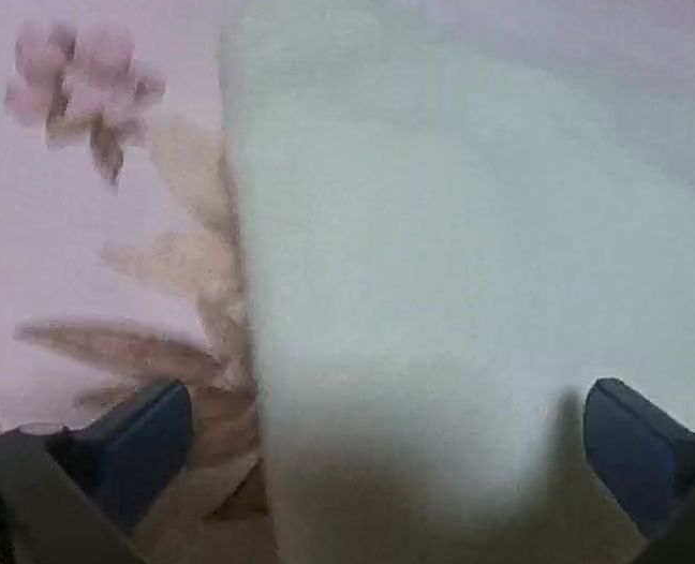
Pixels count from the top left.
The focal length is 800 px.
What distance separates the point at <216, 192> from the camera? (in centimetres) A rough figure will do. 21 centimetres or so.
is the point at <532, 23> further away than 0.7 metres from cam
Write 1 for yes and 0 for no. 0
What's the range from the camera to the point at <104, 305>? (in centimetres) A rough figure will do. The depth is 18 centimetres.
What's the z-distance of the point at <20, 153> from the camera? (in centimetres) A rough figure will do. That's 20 centimetres.
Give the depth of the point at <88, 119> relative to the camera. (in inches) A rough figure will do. 8 inches, roughly.
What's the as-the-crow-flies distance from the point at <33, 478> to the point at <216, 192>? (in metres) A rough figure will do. They're about 0.13 metres apart.
